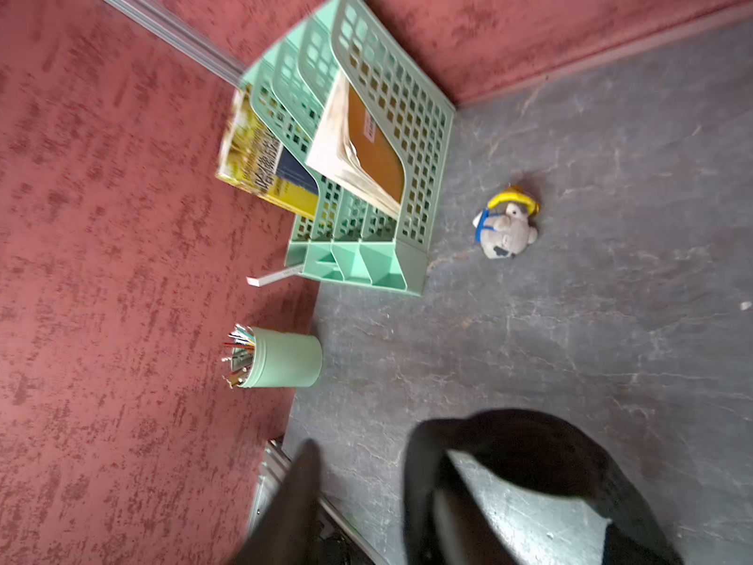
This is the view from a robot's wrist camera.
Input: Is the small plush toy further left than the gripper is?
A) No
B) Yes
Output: A) No
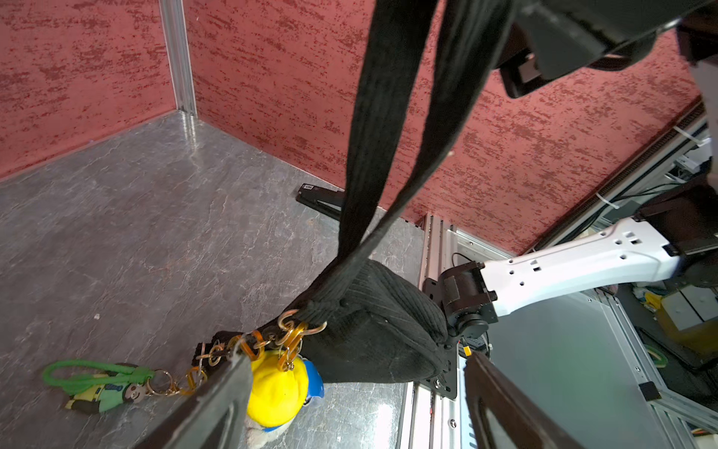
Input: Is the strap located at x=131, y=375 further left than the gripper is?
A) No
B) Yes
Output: B) Yes
